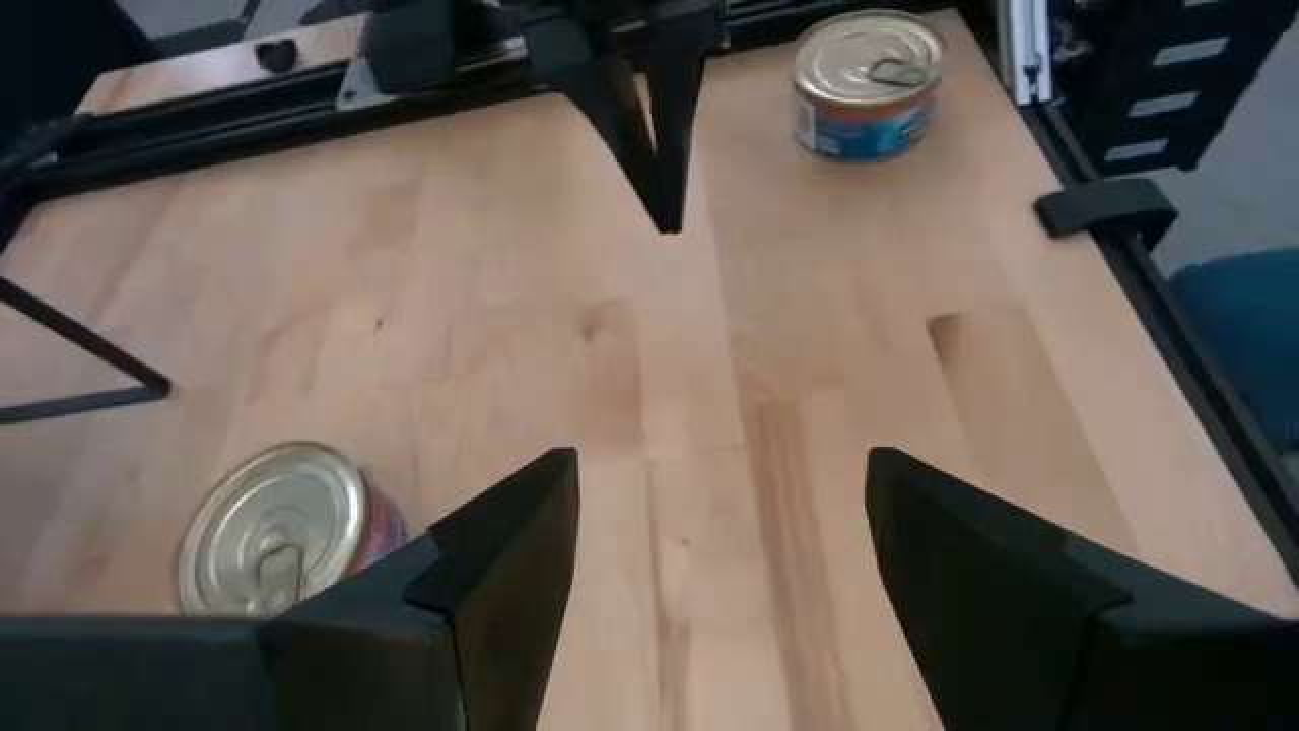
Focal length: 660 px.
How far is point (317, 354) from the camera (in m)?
0.38
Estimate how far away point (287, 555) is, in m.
0.27
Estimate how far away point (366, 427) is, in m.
0.34
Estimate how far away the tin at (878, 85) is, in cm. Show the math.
Physical size ≈ 7.5 cm
Opposite edges: (794, 85), (936, 85)
Apparent size = 936 - 794 = 142 px
Depth = focal length · physical size / apparent size = 660 · 7.5 / 142 = 34.9 cm
